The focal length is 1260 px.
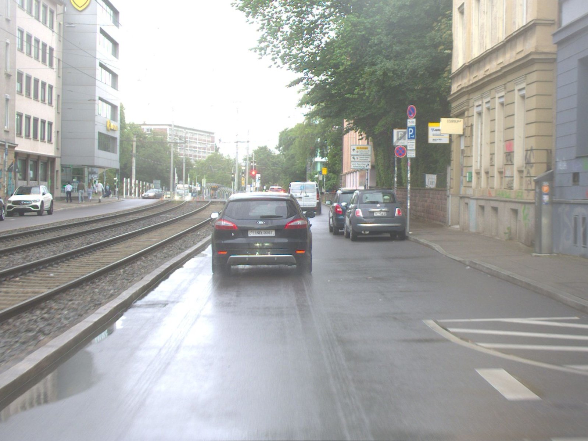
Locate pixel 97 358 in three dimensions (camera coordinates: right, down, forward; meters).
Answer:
(-1.83, 1.28, 11.74)

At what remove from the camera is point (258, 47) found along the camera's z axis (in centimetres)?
5282

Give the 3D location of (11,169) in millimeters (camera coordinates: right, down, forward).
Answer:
(-17029, -3054, 76076)

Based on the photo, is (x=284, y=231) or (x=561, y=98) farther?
(x=561, y=98)

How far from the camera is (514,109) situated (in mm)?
34881

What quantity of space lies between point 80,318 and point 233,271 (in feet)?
22.4

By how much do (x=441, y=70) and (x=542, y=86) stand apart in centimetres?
1540

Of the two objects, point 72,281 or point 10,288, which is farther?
point 72,281

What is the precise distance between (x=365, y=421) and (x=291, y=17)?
4359cm

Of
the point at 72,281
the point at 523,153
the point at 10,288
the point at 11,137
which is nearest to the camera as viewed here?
the point at 10,288

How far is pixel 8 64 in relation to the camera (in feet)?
241

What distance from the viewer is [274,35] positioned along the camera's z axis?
5292cm

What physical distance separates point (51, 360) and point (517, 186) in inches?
924

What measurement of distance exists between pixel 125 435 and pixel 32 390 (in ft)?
7.21

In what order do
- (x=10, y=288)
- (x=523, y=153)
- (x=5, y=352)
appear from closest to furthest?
(x=5, y=352)
(x=10, y=288)
(x=523, y=153)

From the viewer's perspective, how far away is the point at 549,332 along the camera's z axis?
13.4 metres

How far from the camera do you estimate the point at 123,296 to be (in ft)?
57.8

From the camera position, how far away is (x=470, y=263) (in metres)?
25.2

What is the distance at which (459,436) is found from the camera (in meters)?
8.09

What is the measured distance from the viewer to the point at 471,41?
139ft

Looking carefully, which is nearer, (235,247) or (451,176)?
(235,247)

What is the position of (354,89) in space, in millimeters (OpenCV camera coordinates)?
(2733, -5893, 56958)

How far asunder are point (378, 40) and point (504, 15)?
17.8 m
